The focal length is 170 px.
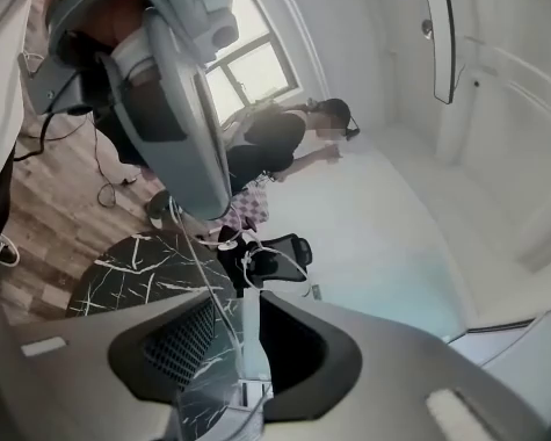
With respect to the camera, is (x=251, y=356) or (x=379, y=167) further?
(x=379, y=167)

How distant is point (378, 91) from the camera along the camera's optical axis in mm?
2350

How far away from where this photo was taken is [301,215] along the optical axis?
2.425 m

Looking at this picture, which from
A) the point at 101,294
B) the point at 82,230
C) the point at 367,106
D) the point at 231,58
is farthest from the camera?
the point at 367,106

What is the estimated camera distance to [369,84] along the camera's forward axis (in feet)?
7.448

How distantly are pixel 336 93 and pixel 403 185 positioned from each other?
5.573 feet

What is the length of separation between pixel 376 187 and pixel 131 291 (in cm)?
263.3

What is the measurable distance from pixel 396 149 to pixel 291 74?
6.491 feet

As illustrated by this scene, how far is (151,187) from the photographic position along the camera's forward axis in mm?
1390

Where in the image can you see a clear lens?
(246,344)

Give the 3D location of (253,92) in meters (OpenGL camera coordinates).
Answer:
(-0.287, 2.101, -2.446)

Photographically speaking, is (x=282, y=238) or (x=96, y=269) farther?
(x=282, y=238)

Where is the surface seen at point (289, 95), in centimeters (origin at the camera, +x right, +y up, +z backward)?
(29.5, 199.0, -246.7)

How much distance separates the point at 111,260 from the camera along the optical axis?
1.268ft

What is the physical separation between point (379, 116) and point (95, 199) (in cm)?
403.3

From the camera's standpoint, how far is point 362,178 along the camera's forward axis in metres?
2.384

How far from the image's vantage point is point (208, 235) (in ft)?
6.798

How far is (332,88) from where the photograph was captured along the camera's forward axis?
2341 millimetres
